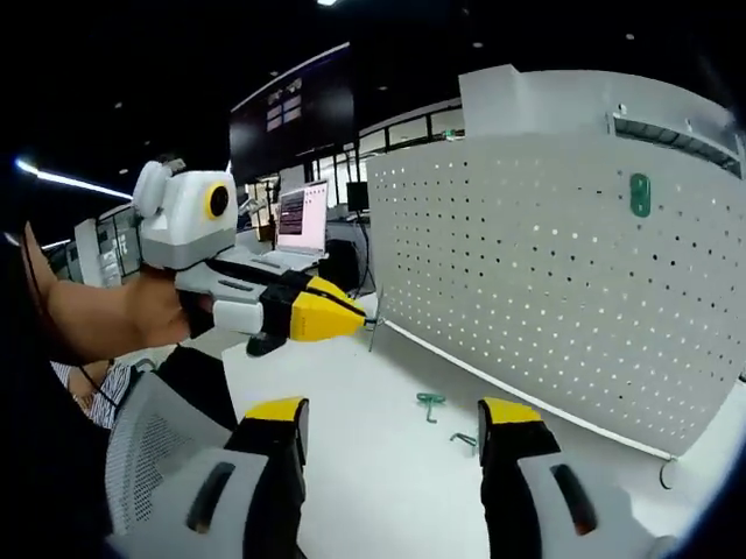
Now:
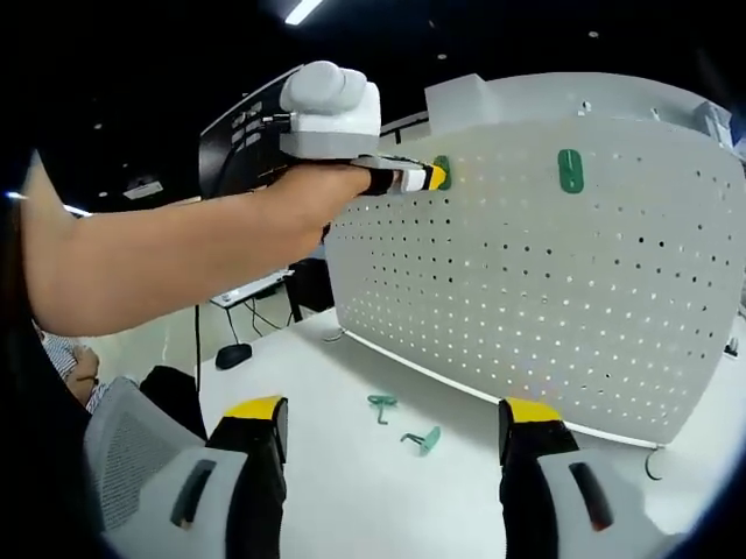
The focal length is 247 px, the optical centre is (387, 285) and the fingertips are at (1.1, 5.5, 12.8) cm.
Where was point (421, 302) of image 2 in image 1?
[462, 296]
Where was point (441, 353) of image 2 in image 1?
[478, 347]
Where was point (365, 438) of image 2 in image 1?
[411, 435]
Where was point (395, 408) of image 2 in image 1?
[444, 406]
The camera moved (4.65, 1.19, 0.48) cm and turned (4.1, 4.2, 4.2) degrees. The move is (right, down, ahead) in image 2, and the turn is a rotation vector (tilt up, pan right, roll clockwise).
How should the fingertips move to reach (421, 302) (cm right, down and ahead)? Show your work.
In image 1: (462, 296)
Lens distortion: too large to triangulate
Depth by eye ≈ 37.2 cm
Right of the camera = (x - centre x) · depth / focal length = (421 - 387) · 37.2 / 247 = 5.1 cm
Down from the camera = (y - centre y) · depth / focal length = (302 - 285) · 37.2 / 247 = 2.6 cm
Offset = (right, down, depth) - fingertips = (5.1, 2.6, 37.2) - (1.1, 5.5, 12.8) = (4.0, -2.9, 24.4) cm
Between the fingers? no
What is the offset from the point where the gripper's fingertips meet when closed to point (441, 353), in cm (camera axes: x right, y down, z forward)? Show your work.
In image 1: (478, 347)
Lens distortion: too large to triangulate
Depth by eye ≈ 37.3 cm
Right of the camera ≈ 8.4 cm
Down from the camera ≈ 10.7 cm
Offset = (right, down, depth) - fingertips = (8.4, 10.7, 37.3) - (1.1, 5.5, 12.8) = (7.3, 5.2, 24.5) cm
Between the fingers? no
